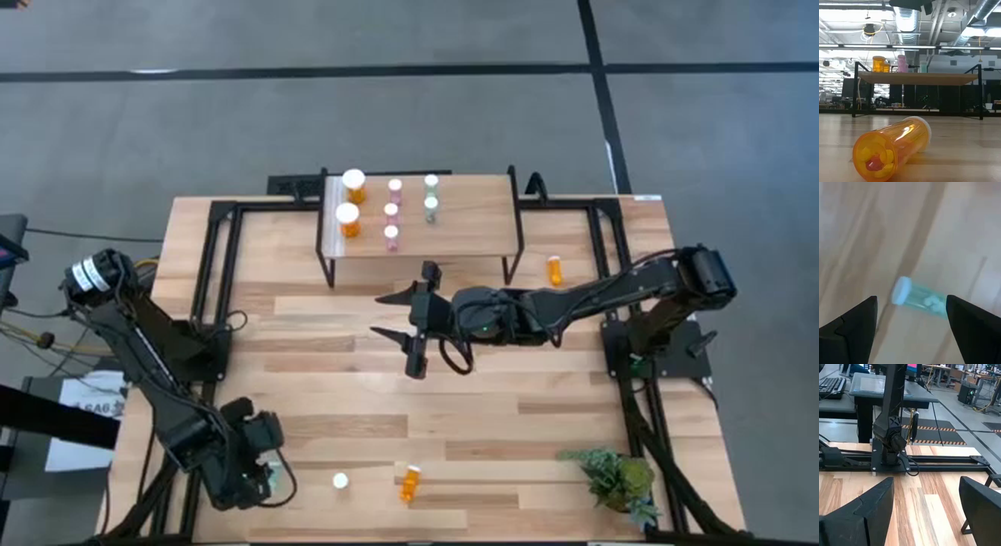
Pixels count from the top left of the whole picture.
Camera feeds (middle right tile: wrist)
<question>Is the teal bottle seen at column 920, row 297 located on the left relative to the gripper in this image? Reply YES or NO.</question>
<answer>NO.</answer>
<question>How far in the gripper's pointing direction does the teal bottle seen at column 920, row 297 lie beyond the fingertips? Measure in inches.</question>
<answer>1.9</answer>
